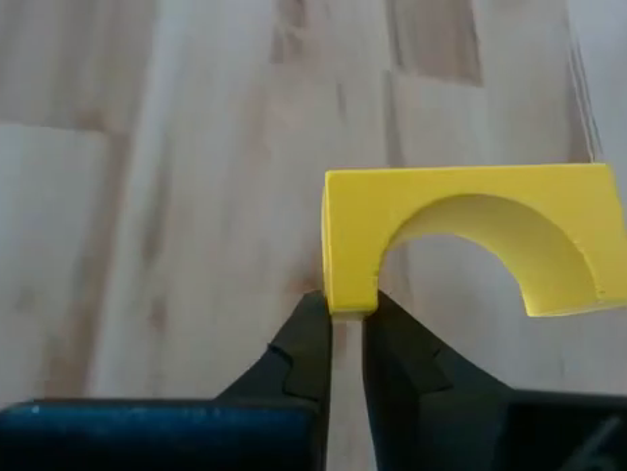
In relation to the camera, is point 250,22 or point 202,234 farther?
point 250,22

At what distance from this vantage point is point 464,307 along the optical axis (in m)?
0.144

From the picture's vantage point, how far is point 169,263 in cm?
13.1

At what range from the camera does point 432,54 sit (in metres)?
0.180

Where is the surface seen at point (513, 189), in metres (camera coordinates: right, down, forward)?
(0.042, -0.010, 0.092)

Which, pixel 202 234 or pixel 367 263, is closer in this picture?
pixel 367 263

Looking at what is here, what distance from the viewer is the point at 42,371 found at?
0.115 meters

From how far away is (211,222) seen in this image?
0.454 feet

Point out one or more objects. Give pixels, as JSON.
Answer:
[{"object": "yellow arch-shaped block", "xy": [472, 235]}]

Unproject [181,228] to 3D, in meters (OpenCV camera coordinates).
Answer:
(-0.041, -0.002, 0.136)

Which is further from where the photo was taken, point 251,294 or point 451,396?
point 251,294

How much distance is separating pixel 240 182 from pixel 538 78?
136mm

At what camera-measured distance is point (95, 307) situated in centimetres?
12.3

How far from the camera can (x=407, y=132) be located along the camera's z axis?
0.164 m

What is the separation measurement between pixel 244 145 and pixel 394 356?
0.321 feet

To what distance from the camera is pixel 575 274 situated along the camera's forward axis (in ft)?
0.309

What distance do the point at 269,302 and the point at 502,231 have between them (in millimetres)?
69

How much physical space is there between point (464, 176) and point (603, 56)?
16.1cm
